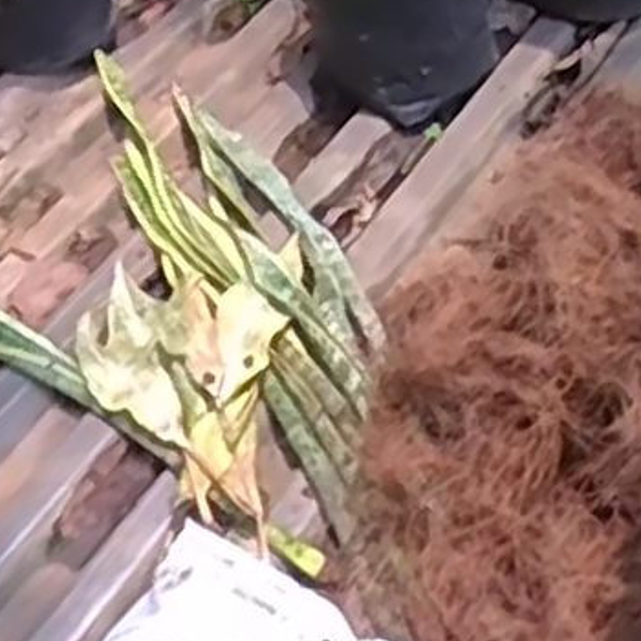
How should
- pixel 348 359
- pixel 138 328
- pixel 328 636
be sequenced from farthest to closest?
pixel 138 328
pixel 348 359
pixel 328 636

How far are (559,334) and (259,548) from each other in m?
0.24

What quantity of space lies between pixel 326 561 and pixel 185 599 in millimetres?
105

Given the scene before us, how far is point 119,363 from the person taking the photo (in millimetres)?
932

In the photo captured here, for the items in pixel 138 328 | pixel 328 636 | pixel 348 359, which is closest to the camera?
pixel 328 636

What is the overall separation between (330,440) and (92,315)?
23.1 cm

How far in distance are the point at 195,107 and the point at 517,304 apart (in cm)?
42.7

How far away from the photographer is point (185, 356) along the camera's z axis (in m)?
0.91

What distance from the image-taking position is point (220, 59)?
3.709 ft

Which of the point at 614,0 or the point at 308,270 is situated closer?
the point at 308,270

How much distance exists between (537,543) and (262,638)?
0.541ft

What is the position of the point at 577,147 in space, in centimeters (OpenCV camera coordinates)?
(18.4, -12.3, 88.8)

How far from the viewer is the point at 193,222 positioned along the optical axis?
3.314 ft

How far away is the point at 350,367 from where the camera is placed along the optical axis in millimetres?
865

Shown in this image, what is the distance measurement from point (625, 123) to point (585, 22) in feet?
0.64

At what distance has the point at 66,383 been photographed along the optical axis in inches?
36.77

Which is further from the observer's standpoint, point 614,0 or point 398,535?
point 614,0

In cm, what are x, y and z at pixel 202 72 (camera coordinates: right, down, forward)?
(-10.6, -22.2, 112.9)

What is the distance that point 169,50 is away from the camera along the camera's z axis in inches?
45.80

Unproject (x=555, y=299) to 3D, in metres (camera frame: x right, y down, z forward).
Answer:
(0.138, -0.012, 0.735)

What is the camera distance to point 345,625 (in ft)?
2.50

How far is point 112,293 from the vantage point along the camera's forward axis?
0.99 metres
